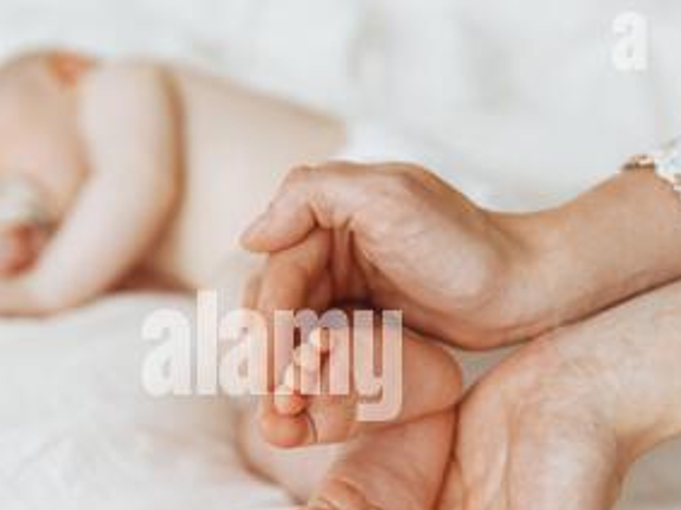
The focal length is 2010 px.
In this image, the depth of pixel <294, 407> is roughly 783mm.
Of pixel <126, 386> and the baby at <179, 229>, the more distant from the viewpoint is the baby at <179, 229>.
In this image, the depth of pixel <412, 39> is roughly 1210mm.
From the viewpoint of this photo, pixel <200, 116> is 1093mm away.
